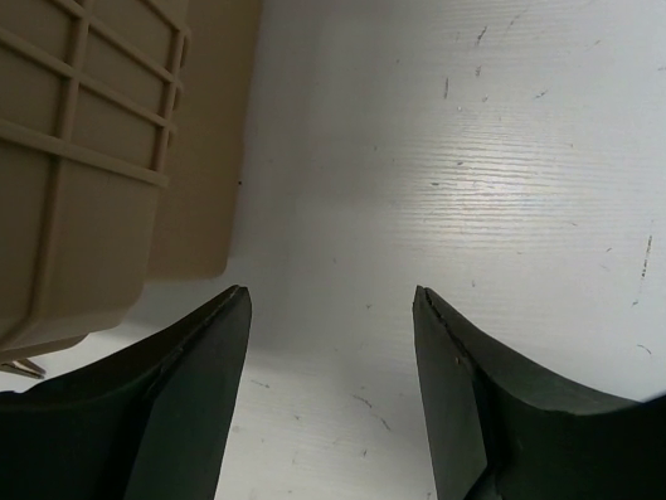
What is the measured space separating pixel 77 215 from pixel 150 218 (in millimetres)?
37

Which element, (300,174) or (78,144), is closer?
(78,144)

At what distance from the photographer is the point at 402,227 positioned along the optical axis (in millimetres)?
350

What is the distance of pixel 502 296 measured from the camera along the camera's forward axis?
0.329 m

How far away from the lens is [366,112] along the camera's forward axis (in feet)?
1.186

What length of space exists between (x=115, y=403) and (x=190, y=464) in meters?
0.038

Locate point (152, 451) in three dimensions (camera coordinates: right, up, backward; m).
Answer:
(-0.029, -0.033, -0.081)

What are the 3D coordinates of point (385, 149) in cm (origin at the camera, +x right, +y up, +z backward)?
(3.9, 7.3, -35.6)

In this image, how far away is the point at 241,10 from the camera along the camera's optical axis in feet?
1.142

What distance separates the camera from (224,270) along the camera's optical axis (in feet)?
1.247

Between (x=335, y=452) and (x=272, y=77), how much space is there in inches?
11.25

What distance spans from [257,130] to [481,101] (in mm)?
169

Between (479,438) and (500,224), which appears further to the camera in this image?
(500,224)

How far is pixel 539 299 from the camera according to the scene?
12.68 inches

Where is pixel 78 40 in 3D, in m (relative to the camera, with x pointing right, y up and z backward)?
(-0.067, 0.055, -0.130)

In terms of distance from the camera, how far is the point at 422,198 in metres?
0.347

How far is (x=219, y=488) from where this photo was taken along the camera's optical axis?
380 mm

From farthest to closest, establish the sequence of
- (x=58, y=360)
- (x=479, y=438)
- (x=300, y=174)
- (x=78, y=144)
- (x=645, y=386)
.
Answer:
(x=58, y=360) > (x=300, y=174) > (x=645, y=386) > (x=78, y=144) > (x=479, y=438)

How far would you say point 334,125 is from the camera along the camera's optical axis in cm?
36.8

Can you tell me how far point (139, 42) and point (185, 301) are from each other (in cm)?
26.6

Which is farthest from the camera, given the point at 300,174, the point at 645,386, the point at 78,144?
the point at 300,174

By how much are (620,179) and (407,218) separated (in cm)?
14.1

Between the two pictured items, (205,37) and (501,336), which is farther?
(501,336)
